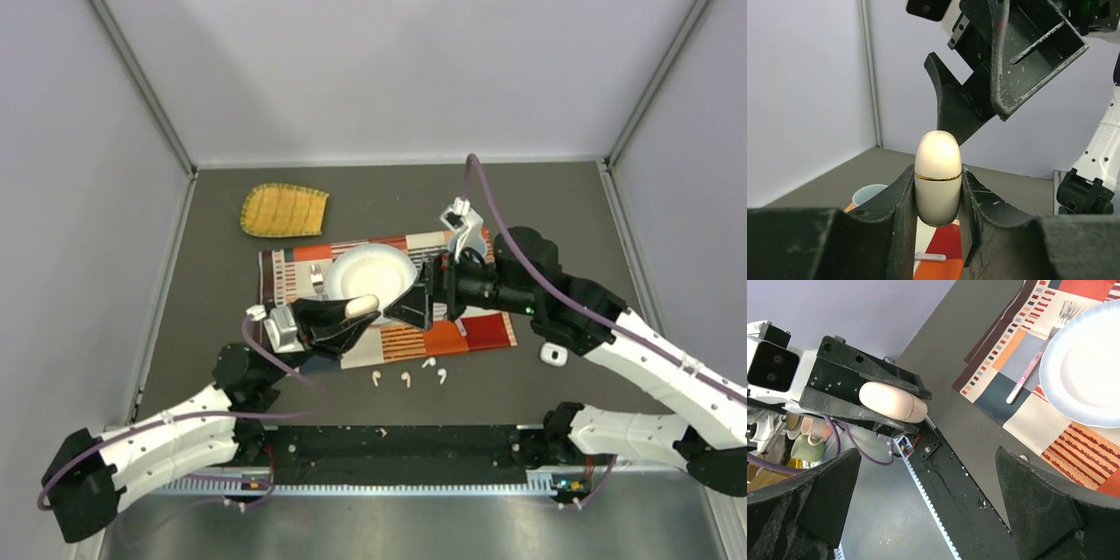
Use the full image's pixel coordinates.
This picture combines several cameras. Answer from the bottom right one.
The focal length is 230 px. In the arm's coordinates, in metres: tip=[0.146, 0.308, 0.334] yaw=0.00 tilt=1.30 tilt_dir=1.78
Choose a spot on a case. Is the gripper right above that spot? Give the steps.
Case: at (893, 402)
Where the gripper would land: (1041, 486)
Gap right in the picture ≈ -0.024 m
Gap up in the picture ≈ 0.039 m
Picture right, in the arm's axes = (cos(yaw), sin(yaw)) = (cos(0.00), sin(0.00)) = (1.000, 0.000)
Picture up, in the arm's axes = (-sin(yaw), cos(yaw)) = (0.000, 1.000)
Move = gap right × picture right + gap up × picture up = -0.024 × (1.000, 0.000) + 0.039 × (0.000, 1.000) = (-0.024, 0.039) m
Goal = tip + move = (0.146, 0.308) + (-0.024, 0.039) = (0.122, 0.347) m
Length of the move = √((-0.024)² + 0.039²) = 0.046 m
Lined up (within 0.02 m)? 0.046 ≥ 0.02, so no
